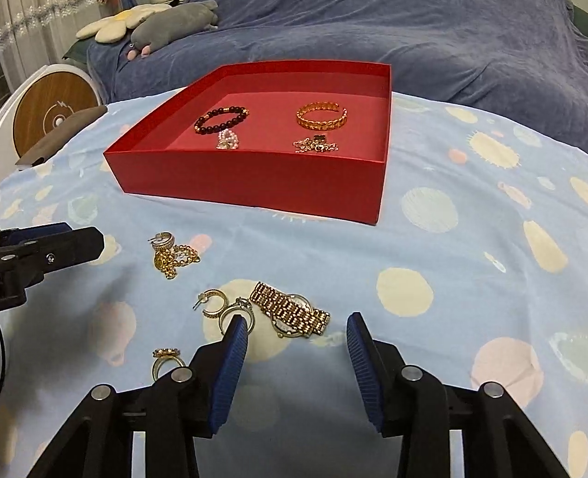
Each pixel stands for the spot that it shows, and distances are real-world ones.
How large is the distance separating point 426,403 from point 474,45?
108.1 cm

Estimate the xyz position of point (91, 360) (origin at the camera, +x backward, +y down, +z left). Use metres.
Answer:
(-0.132, 0.074, 0.127)

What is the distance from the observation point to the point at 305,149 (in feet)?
0.825

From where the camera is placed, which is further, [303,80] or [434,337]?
[303,80]

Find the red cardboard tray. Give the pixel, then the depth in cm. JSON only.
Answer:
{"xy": [249, 172], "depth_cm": 18.2}

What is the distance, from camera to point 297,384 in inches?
4.83

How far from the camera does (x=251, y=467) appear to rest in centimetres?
9.6

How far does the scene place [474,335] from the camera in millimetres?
127

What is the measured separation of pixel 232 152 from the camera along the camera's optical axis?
0.564 ft

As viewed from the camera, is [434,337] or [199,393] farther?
[434,337]

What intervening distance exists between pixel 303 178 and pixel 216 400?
0.448ft

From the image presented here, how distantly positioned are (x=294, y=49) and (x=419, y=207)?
0.745 meters

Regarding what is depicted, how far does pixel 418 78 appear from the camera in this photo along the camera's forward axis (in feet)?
2.062

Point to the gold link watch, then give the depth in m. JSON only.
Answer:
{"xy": [291, 310], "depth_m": 0.148}

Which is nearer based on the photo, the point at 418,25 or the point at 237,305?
the point at 237,305

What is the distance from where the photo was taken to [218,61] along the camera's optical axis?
2.570 ft

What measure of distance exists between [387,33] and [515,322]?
91.3 centimetres

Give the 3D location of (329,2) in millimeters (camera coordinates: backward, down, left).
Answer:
(-836, -948, -138)

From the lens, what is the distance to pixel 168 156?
0.622ft
